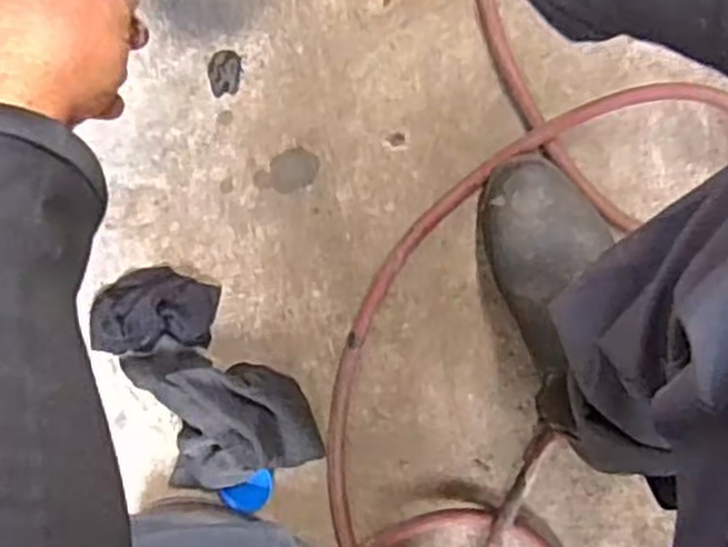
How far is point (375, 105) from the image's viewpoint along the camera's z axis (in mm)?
703

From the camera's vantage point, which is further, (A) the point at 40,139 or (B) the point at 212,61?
(B) the point at 212,61

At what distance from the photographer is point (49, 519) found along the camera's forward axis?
0.822 ft

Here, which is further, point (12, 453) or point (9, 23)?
point (9, 23)

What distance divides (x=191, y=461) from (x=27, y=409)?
1.492ft

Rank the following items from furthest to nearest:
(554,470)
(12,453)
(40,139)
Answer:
(554,470)
(40,139)
(12,453)

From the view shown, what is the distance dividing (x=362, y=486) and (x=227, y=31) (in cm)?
40.5

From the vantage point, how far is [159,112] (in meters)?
0.717

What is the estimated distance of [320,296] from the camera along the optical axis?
706 millimetres

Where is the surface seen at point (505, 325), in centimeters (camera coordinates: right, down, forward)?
(11.8, 4.3, 69.5)

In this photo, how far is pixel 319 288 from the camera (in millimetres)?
707

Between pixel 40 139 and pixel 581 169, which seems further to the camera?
pixel 581 169

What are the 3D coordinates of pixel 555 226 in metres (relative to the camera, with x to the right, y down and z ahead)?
(0.151, -0.037, 0.657)

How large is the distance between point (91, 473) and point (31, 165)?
108mm

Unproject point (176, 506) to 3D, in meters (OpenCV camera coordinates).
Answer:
(-0.159, 0.197, 0.703)

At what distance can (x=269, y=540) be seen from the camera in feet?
1.232

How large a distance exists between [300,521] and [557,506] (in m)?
0.216

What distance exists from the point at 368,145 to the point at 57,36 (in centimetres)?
40.9

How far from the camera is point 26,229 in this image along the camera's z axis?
0.935 feet

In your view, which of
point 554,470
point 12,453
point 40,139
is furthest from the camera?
point 554,470

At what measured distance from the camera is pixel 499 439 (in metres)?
0.693

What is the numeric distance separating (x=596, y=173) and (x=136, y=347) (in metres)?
0.415

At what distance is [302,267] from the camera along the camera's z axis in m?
0.709
